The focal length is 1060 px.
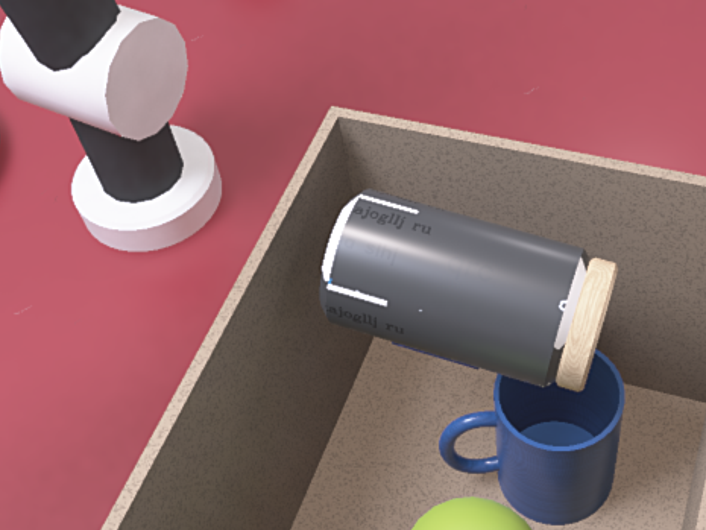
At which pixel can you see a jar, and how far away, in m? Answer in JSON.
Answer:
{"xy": [466, 289], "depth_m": 0.533}

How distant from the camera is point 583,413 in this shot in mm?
704

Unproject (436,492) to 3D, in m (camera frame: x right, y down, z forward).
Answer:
(0.056, 0.153, 0.711)

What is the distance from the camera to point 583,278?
53.2 centimetres

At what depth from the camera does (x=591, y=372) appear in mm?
660

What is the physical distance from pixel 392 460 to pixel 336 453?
4.0cm

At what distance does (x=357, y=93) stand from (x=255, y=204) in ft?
0.493

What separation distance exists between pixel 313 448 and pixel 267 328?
5.85 inches

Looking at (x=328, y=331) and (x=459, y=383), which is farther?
(x=459, y=383)

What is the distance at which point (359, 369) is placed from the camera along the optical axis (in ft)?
2.551

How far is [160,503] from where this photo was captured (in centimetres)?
52.1

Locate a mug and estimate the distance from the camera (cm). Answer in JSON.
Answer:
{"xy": [553, 421], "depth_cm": 72.7}

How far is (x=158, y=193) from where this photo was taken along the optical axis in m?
0.866

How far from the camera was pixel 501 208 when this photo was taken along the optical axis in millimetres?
643

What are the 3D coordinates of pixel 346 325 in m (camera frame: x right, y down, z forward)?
(-0.003, 0.033, 0.572)

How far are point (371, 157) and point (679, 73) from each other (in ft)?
1.340

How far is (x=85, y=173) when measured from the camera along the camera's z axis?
2.936ft
